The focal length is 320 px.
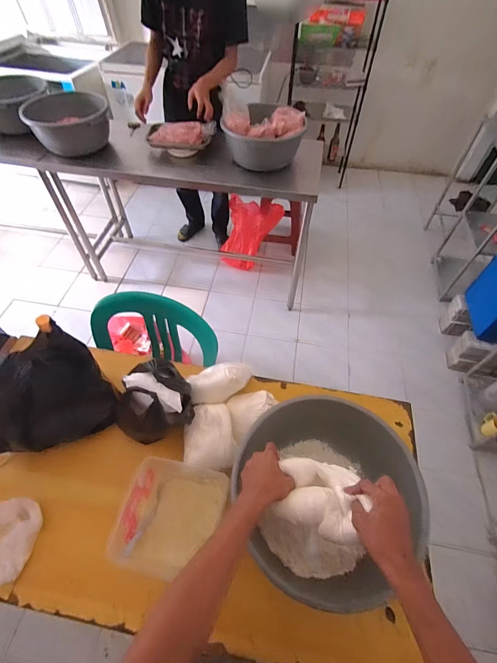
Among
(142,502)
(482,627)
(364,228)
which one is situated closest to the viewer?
(142,502)

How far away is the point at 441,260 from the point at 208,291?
157.4 cm

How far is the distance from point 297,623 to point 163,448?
0.452 m

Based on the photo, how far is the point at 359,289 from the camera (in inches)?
82.13

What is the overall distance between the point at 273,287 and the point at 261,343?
426mm

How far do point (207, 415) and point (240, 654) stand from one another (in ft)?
1.461

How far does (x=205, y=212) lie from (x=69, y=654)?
248.5 centimetres

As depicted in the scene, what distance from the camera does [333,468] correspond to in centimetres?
60.3

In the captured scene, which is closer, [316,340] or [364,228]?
[316,340]

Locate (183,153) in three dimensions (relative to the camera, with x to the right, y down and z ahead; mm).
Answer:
(-309, -854, 1533)

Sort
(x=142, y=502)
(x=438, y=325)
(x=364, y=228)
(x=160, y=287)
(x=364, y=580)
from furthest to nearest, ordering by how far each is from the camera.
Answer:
(x=364, y=228) → (x=160, y=287) → (x=438, y=325) → (x=142, y=502) → (x=364, y=580)

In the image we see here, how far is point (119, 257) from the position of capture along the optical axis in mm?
2249

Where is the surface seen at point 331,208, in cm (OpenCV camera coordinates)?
(68.0, -101.4, 263.9)

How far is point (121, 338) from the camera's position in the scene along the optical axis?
156.4 centimetres

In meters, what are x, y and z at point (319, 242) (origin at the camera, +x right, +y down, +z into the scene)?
(0.539, -0.680, 2.439)

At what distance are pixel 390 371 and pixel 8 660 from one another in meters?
1.993

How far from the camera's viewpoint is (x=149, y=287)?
2167 mm

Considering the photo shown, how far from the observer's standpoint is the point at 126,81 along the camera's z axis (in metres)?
2.240

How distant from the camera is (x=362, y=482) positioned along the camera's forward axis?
21.31 inches

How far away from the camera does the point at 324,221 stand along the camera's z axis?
2.569 m

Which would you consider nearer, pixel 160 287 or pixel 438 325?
pixel 438 325

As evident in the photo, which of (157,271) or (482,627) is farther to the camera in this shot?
(157,271)

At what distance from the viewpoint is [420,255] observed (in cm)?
227.0
